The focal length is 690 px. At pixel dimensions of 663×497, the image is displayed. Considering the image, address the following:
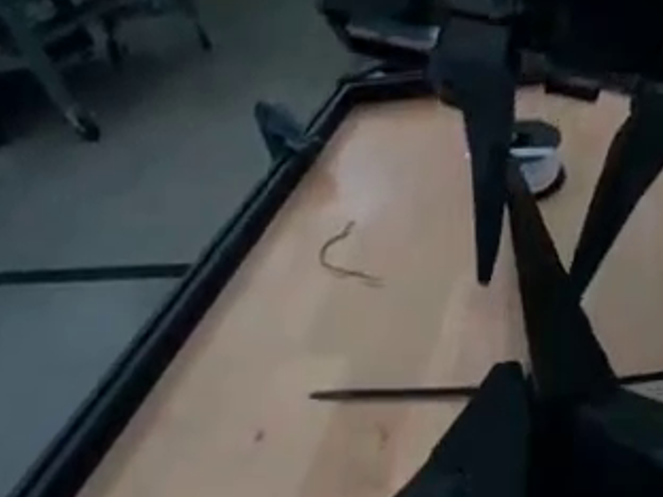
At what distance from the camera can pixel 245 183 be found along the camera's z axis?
2564 mm

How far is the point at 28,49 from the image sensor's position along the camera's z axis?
3280mm

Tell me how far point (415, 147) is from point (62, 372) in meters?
1.65

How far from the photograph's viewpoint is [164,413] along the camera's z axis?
41.7 centimetres

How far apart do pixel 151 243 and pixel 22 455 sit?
2.755 ft

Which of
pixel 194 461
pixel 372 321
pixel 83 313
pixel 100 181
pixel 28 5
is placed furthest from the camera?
pixel 28 5

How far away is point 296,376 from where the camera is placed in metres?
0.40

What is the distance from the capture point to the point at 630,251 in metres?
0.39

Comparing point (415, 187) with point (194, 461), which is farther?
point (415, 187)

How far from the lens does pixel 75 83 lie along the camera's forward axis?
13.699 ft

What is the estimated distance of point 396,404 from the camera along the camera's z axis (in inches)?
14.11

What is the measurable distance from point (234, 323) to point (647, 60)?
0.32 metres

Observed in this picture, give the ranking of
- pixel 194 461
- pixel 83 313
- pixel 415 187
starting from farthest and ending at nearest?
pixel 83 313
pixel 415 187
pixel 194 461

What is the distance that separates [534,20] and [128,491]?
30.4cm

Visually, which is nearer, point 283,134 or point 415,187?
point 415,187

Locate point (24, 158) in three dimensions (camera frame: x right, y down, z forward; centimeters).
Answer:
(-133.0, -39.5, 341.8)

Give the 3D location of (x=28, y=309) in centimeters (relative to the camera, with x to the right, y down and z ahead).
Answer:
(-90.3, 19.0, 232.7)

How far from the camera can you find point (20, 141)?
3.63 m

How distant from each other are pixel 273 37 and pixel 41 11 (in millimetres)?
1106

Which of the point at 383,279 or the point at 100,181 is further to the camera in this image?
the point at 100,181

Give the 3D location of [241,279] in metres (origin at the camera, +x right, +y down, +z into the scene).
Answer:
(-0.060, 0.022, 0.507)

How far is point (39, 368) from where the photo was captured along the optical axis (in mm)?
2043

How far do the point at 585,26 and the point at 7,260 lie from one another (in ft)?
8.82
